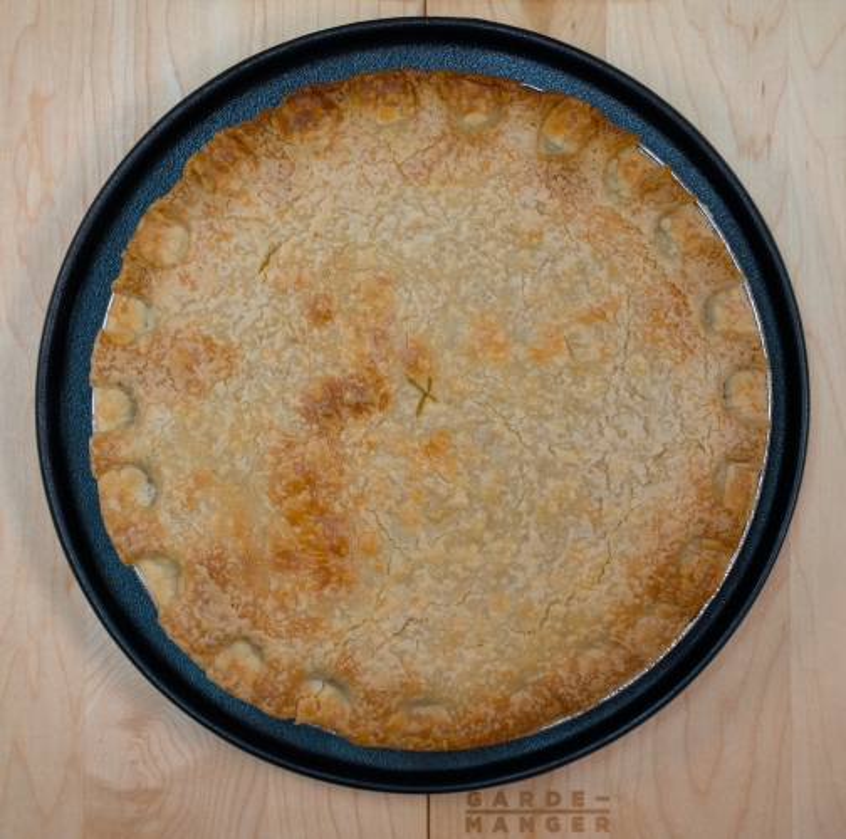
Would a 300 mm slot accommodate the top pie crust seen at x=428, y=408 widthwise? Answer yes or no.

yes

Looking at the picture, what's the actual width of the black pie pan seen at x=89, y=314? [mm]

~303 mm

Guess how far the black pie pan seen at x=89, y=314 is from the lens. [mm]

~562 mm

